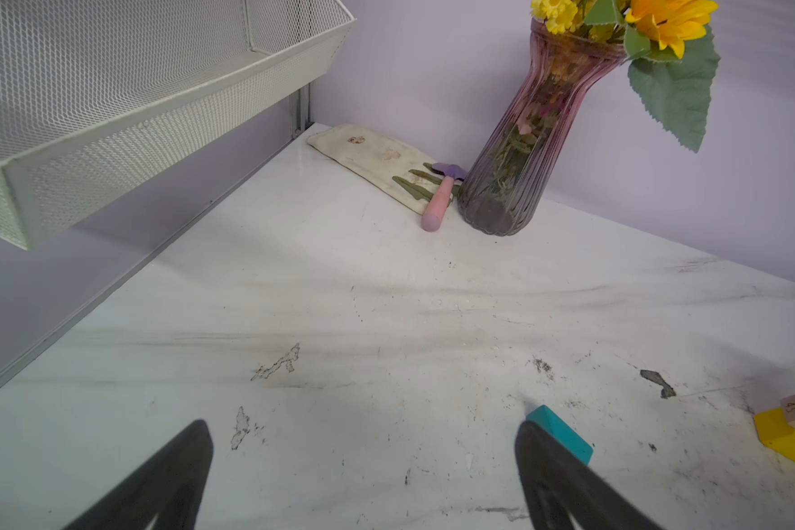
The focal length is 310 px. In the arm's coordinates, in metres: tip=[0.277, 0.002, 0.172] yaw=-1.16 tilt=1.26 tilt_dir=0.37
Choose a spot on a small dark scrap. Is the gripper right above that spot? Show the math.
Small dark scrap: at (652, 376)
Spot straight below the gripper: (331, 526)
Error right in the picture ≈ 0.318 m
Error up in the picture ≈ 0.114 m
Picture right, in the arm's axes = (cos(yaw), sin(yaw)) = (cos(-1.16), sin(-1.16)) = (0.399, -0.917)
Picture up, in the arm's axes = (-sin(yaw), cos(yaw)) = (0.917, 0.399)
Move = error right × picture right + error up × picture up = 0.318 × (0.399, -0.917) + 0.114 × (0.917, 0.399) = (0.231, -0.246) m
New position = tip + move = (0.277, 0.002) + (0.231, -0.246) = (0.508, -0.244) m
Length of the move = √(0.231² + (-0.246)²) = 0.337 m
Lined up (within 0.02 m)? 0.337 ≥ 0.02, so no
